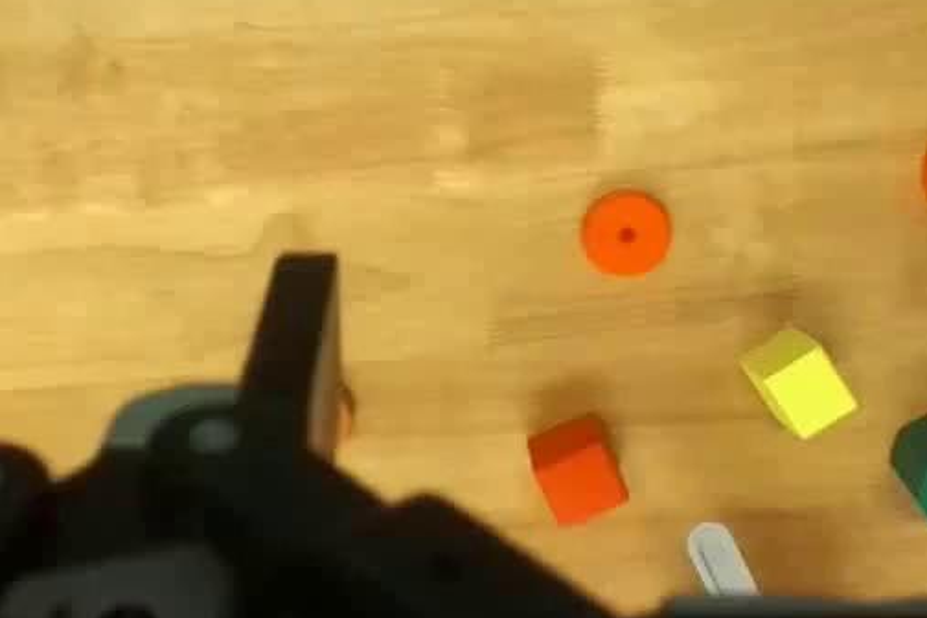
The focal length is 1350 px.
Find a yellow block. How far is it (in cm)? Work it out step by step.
Location: (795, 376)
Opposite edges: (769, 339), (828, 425)
Span in pixels = √((828 − 769)² + (425 − 339)²) = 104 px
Physical span ≈ 4.3 cm
Depth = focal length × physical span ÷ span in pixels = 1350 × 4.3 ÷ 104 = 55.8 cm
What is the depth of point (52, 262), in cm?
56.7
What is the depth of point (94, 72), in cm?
54.5
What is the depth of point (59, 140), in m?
0.553
